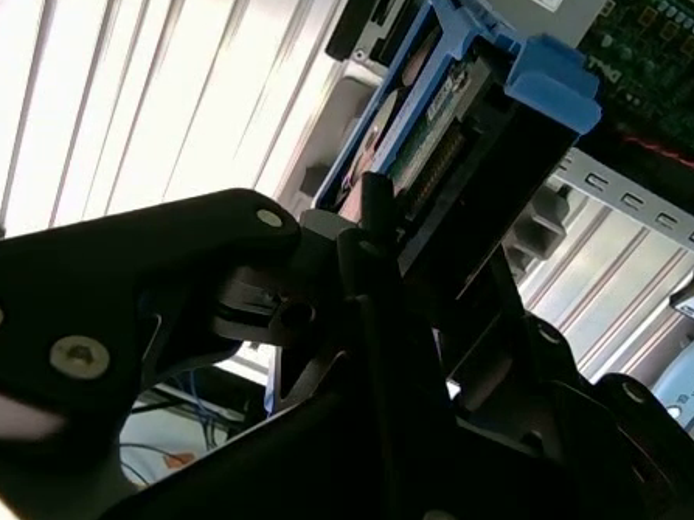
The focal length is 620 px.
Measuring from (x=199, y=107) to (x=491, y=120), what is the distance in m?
0.39

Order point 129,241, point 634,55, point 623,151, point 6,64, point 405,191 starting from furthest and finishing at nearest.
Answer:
point 6,64, point 634,55, point 623,151, point 405,191, point 129,241

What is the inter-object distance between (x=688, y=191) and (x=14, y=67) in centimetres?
46.3

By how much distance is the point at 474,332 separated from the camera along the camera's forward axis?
5.17 inches

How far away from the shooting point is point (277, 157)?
0.48 meters

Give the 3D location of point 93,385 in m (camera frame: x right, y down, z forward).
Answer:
(-0.028, 0.014, 0.070)

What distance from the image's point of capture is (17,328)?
0.07m

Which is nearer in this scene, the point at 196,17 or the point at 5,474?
the point at 5,474

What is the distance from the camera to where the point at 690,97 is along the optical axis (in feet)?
1.37

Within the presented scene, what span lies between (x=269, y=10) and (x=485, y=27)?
1.029 ft

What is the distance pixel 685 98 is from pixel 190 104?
0.36 m

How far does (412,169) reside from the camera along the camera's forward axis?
0.15 m

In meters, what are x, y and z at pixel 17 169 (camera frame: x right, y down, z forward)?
(-0.265, -0.073, 0.510)

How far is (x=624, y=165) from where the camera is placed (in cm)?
29.9

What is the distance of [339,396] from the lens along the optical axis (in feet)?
0.28

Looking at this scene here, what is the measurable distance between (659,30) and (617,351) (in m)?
0.28

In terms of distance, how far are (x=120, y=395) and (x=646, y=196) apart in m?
0.29

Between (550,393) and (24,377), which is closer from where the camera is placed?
(24,377)

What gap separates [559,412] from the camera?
95 mm

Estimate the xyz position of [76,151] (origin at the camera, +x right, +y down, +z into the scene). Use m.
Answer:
(-0.213, -0.086, 0.498)

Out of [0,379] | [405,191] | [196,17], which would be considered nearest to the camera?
[0,379]

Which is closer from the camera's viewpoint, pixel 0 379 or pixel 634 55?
pixel 0 379

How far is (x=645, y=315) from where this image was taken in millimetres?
528
